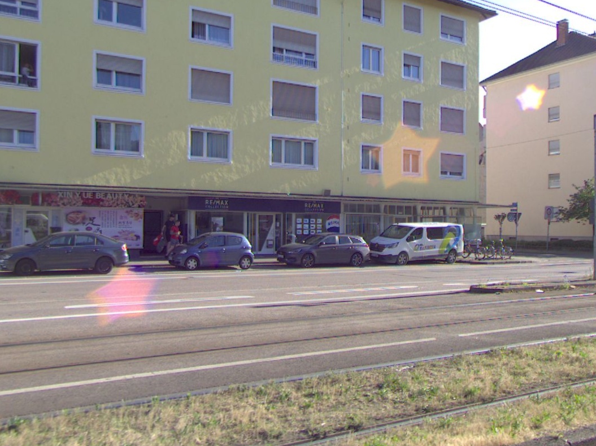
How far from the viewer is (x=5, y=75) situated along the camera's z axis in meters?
22.8

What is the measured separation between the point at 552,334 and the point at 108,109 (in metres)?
21.7

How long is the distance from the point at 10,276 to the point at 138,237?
7.32m

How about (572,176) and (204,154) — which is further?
(572,176)

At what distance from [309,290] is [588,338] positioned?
665 centimetres

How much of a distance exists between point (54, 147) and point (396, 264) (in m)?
15.6

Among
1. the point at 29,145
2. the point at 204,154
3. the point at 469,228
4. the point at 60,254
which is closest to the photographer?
the point at 60,254

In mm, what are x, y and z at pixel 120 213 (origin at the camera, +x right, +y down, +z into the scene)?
(-7970, -424, 24889)

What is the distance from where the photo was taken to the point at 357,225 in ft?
117

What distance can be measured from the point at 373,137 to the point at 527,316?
78.6ft

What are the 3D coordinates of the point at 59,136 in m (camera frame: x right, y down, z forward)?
(-10.19, -3.58, 23.62)

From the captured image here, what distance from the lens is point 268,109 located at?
94.5 feet

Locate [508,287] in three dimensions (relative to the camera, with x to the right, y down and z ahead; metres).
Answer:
(4.88, 1.45, 12.95)

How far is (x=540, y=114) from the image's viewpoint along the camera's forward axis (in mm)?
49279

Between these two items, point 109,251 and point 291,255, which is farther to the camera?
point 291,255

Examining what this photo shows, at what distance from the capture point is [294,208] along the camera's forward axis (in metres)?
29.4

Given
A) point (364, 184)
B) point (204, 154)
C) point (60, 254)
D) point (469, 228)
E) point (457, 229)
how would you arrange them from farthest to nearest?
point (469, 228) > point (364, 184) > point (457, 229) > point (204, 154) > point (60, 254)

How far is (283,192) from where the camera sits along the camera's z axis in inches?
1148

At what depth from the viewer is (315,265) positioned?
2400 cm

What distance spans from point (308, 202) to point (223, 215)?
5381mm

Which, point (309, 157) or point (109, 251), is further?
point (309, 157)

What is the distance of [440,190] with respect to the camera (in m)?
35.0

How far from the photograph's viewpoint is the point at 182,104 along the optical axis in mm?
26422
